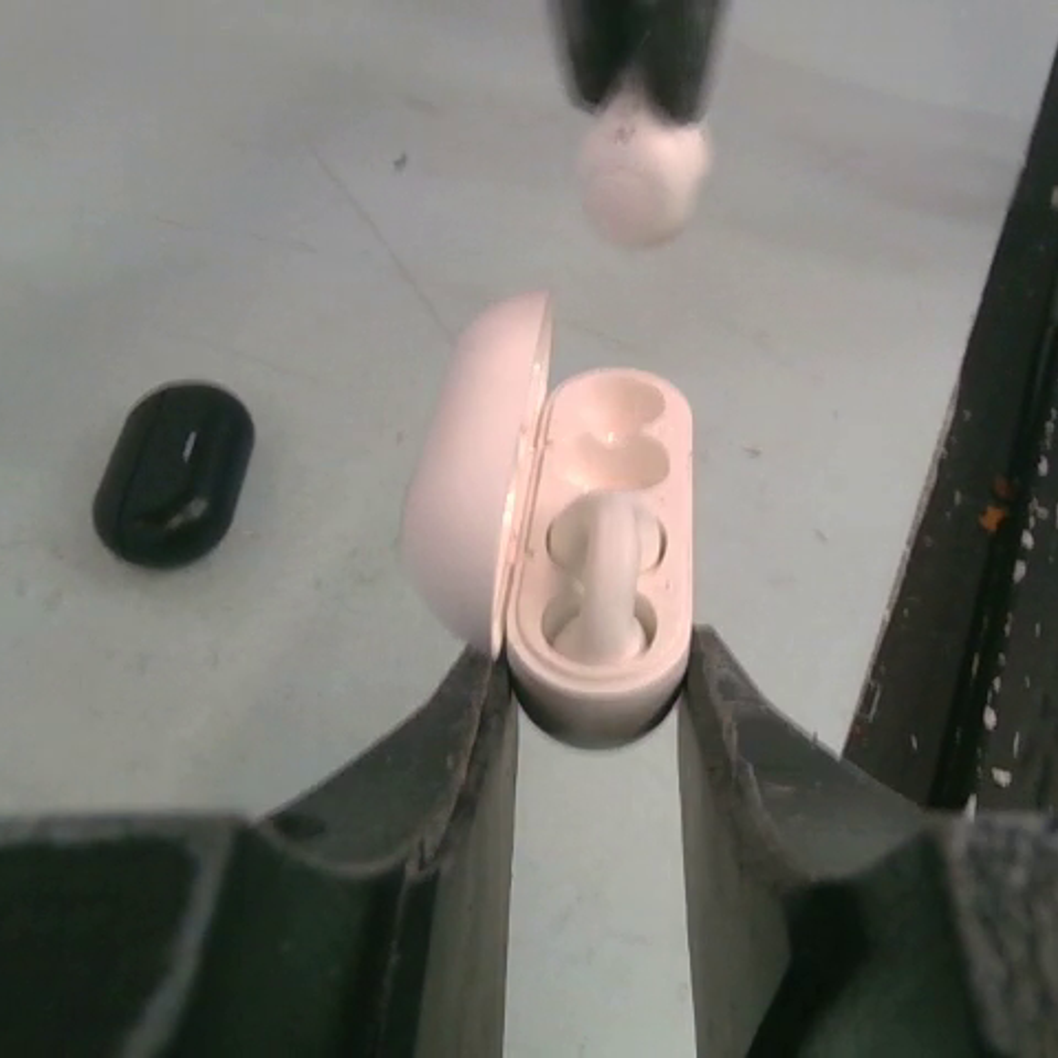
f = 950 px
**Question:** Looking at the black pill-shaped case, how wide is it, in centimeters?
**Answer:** 4.0 centimetres

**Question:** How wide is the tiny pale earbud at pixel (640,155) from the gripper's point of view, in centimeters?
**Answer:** 1.6 centimetres

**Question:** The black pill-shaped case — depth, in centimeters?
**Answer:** 27.4 centimetres

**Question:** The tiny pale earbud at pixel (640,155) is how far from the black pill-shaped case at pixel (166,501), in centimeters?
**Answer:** 21.1 centimetres

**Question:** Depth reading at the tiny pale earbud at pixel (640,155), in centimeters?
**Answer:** 11.6 centimetres

